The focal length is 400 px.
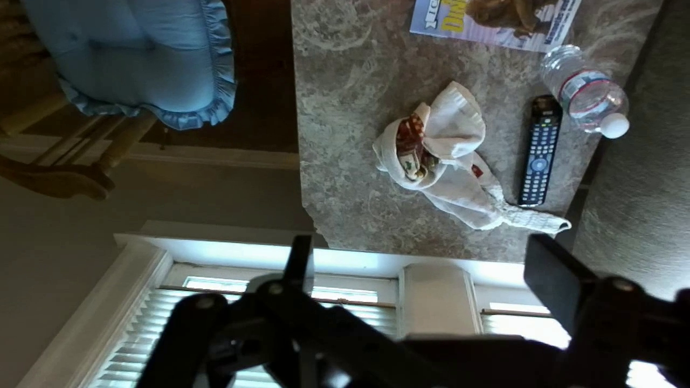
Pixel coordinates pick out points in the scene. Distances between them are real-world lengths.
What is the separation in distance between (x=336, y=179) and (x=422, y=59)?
0.28 m

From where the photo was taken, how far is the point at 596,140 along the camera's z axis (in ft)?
2.24

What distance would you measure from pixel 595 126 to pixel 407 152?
0.26m

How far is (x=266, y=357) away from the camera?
4.53 inches

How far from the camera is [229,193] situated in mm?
1222

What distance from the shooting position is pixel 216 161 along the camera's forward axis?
53.57 inches

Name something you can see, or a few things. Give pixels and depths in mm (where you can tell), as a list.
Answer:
- table (345,97): 679 mm
- black remote (538,153): 682 mm
- blue cushion (139,54): 791 mm
- tea towel (455,126): 654 mm
- window sill (350,261)

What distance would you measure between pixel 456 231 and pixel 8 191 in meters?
1.30

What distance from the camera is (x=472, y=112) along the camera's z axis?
64.4 centimetres

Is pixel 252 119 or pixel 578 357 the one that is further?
pixel 252 119

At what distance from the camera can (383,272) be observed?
1.03 meters

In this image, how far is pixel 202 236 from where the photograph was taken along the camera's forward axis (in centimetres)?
100.5

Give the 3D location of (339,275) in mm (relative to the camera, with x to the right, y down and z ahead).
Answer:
(-22, 209, 1054)

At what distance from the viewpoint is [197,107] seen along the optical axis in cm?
83.6

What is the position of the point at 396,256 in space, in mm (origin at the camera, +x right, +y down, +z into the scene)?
(122, 149, 988)

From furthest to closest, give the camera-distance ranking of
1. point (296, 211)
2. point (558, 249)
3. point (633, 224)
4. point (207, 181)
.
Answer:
1. point (207, 181)
2. point (296, 211)
3. point (633, 224)
4. point (558, 249)

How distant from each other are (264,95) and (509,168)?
823 millimetres

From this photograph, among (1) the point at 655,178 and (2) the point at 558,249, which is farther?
(1) the point at 655,178
